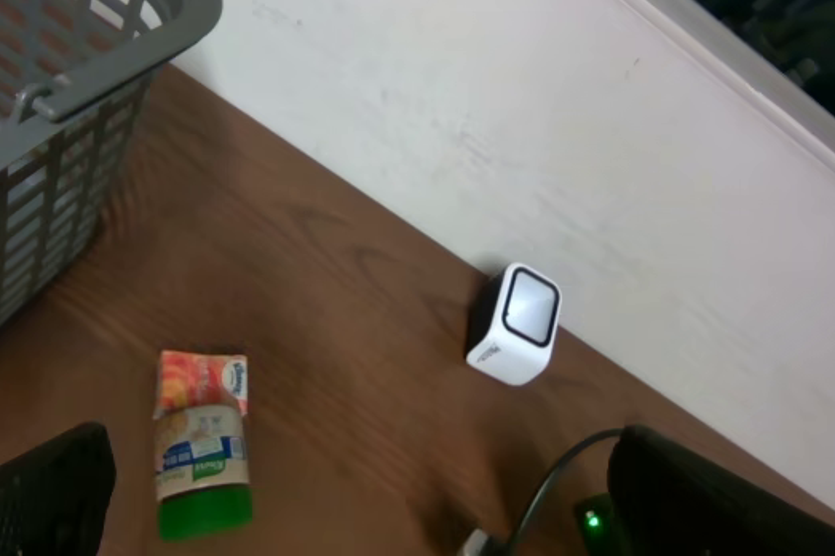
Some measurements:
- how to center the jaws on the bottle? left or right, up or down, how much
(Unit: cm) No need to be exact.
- Left 11 cm / down 23 cm.
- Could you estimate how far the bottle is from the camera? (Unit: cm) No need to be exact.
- ~36 cm.
